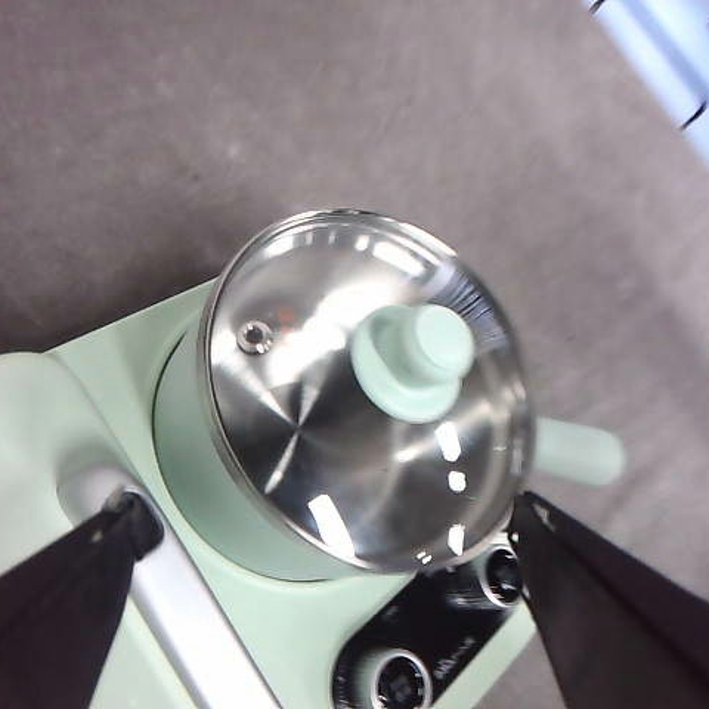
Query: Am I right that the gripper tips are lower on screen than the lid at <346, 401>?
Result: Yes.
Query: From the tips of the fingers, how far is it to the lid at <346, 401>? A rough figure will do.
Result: Approx. 6 inches.
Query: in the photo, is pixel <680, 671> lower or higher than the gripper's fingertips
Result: Lower.
